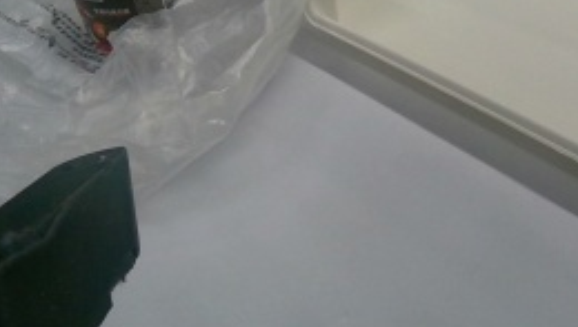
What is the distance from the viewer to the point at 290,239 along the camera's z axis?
0.198m

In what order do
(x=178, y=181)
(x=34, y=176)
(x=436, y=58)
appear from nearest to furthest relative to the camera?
(x=34, y=176), (x=178, y=181), (x=436, y=58)

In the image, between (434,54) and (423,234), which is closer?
(423,234)

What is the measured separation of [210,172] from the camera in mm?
223

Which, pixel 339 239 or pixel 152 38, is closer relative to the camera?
pixel 339 239

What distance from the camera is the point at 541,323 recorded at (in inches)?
6.56

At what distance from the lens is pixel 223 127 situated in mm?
195

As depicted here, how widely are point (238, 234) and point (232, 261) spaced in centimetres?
1.2

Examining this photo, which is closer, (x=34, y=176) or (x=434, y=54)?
(x=34, y=176)

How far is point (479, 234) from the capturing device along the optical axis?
0.191 meters

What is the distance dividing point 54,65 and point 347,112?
165mm

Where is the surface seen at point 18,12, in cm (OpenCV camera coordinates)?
(-16.3, -9.2, 30.1)

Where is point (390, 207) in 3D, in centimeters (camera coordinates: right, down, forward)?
(4.3, 1.9, 20.3)

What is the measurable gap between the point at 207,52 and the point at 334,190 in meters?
0.083

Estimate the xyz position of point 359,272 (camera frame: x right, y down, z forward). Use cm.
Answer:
(2.7, 4.1, 18.6)

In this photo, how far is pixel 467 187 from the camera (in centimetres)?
20.6

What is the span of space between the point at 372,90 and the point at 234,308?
0.129 metres

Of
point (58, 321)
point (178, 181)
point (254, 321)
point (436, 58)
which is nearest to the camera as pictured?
point (58, 321)

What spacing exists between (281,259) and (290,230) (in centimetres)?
1.3

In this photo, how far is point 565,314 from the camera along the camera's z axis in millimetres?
168

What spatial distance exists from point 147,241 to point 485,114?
0.497 feet

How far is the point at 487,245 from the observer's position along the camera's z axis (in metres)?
0.188

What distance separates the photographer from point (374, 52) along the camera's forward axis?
0.765 feet
